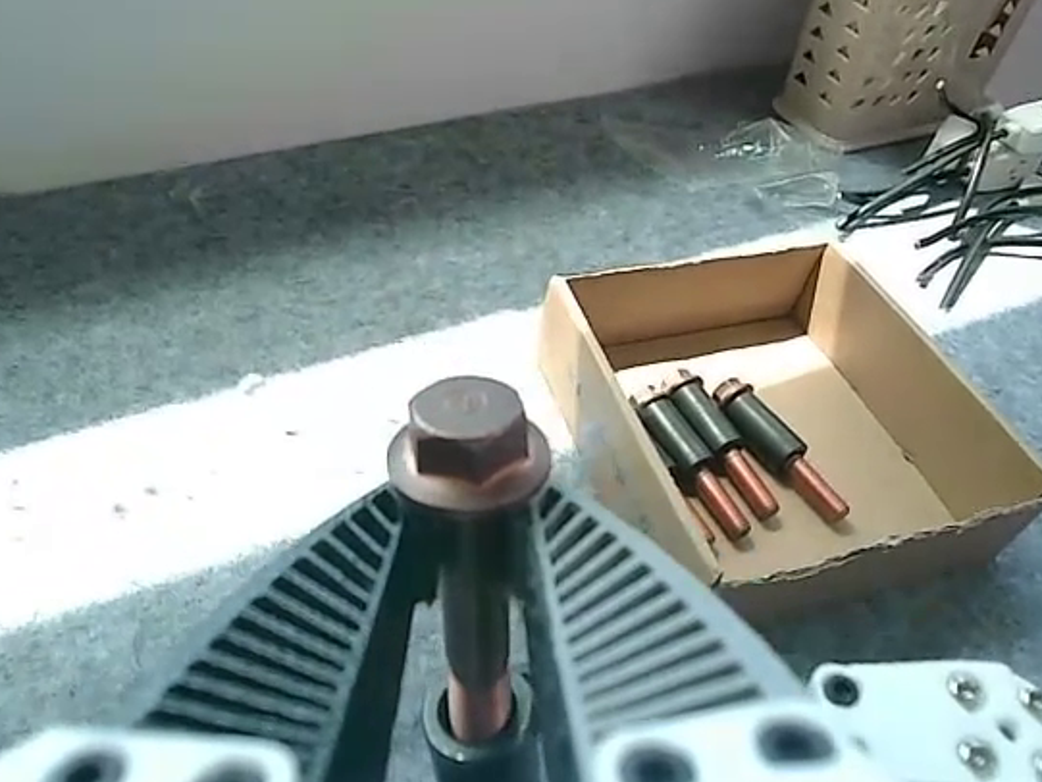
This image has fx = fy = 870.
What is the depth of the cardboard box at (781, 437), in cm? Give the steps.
Real size: about 16.9 cm
Endpoints: (626, 268), (911, 579)
Size in pixels = sqrt((911 - 626)^2 + (579 - 268)^2) = 422 px
Distance = focal length * real size / size in pixels = 870 * 16.9 / 422 = 34.8 cm
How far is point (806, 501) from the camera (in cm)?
36.8
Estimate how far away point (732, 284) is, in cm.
42.0
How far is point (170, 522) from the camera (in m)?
0.330
